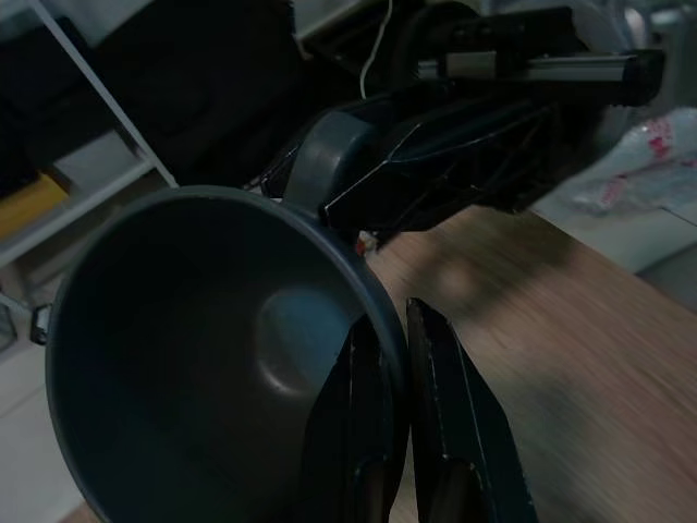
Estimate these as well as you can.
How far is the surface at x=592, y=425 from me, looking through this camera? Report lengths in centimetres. 25.2 centimetres.
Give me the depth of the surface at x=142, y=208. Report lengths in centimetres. 8.9 centimetres.
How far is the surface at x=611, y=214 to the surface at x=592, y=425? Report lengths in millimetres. 929 millimetres.
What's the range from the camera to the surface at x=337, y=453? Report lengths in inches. 2.6 inches.
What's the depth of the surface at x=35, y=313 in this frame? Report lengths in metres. 1.031 metres.
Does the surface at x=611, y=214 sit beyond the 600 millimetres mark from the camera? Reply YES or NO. YES.
